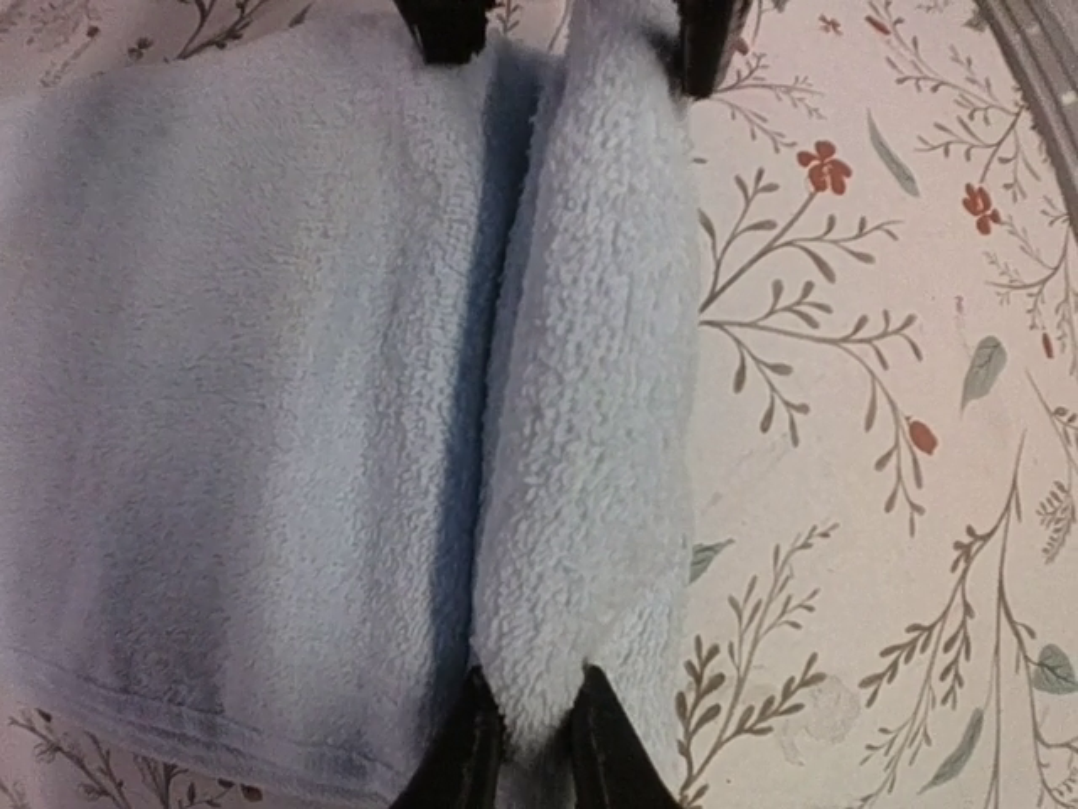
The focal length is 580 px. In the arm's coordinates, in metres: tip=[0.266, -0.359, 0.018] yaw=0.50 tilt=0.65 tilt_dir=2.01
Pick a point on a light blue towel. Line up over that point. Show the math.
Light blue towel: at (253, 236)
Spot straight below the gripper: (532, 664)
Gap right in the picture ≈ -0.062 m
Gap up in the picture ≈ 0.090 m
Picture right, in the arm's axes = (cos(yaw), sin(yaw)) = (cos(0.50), sin(0.50)) = (0.878, 0.479)
Picture up, in the arm's axes = (-sin(yaw), cos(yaw)) = (-0.479, 0.878)
Move = gap right × picture right + gap up × picture up = -0.062 × (0.878, 0.479) + 0.090 × (-0.479, 0.878) = (-0.098, 0.049) m
Goal = tip + move = (0.266, -0.359) + (-0.098, 0.049) = (0.168, -0.310) m
Distance to move = √((-0.098)² + 0.049²) = 0.110 m
Lined up to begin with (within 0.02 m)? 0.110 ≥ 0.02, so no
